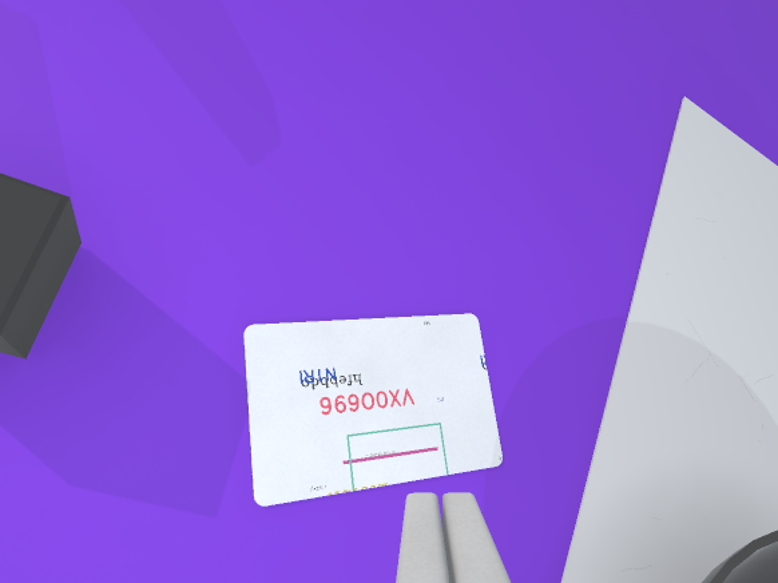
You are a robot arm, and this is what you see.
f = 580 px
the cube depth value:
13 centimetres
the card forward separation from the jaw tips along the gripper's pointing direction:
6 centimetres
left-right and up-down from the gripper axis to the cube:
left 10 centimetres and up 5 centimetres
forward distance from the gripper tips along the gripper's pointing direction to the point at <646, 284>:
13 centimetres
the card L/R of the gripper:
left
